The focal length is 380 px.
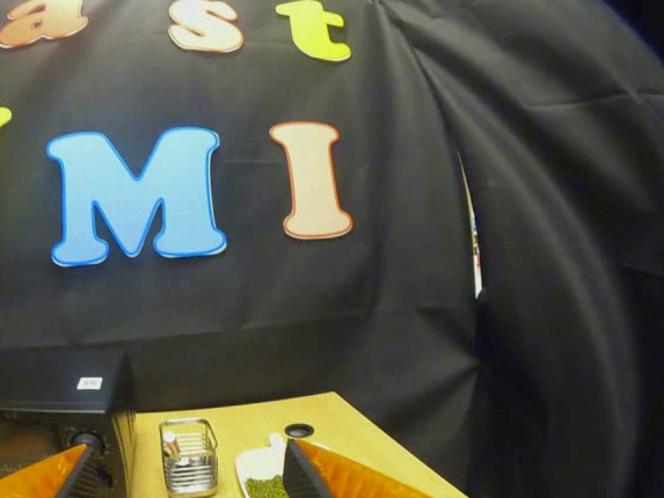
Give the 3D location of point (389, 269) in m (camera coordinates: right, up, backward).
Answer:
(0.138, -0.049, -0.869)

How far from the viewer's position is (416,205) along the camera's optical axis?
90.7cm

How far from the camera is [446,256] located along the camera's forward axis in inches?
36.61

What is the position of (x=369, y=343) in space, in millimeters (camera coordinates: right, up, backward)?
(95, -238, -835)

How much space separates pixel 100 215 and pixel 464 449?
1115 mm

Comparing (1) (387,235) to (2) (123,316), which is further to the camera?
(1) (387,235)

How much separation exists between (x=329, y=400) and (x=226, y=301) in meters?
0.318

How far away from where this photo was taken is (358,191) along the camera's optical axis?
0.857m

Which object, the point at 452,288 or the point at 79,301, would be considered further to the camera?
the point at 452,288

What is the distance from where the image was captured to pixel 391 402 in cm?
82.9

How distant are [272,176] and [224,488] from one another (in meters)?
0.651

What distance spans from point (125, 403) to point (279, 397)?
1.322 feet

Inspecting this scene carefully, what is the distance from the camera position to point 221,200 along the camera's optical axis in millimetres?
705

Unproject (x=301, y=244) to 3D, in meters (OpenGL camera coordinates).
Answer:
(-0.063, 0.009, -0.777)

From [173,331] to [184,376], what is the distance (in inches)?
4.28

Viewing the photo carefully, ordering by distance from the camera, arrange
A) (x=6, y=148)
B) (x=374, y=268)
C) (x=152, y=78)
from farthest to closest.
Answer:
(x=374, y=268) > (x=152, y=78) > (x=6, y=148)

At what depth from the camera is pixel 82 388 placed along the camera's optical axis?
1.065 ft

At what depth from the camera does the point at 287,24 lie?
0.846 meters

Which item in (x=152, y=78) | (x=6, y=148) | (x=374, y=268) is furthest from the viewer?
(x=374, y=268)

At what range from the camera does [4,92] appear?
19.38 inches

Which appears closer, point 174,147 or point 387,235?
point 174,147

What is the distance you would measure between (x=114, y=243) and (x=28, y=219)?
0.605 ft

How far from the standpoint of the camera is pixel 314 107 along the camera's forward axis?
83.2 cm
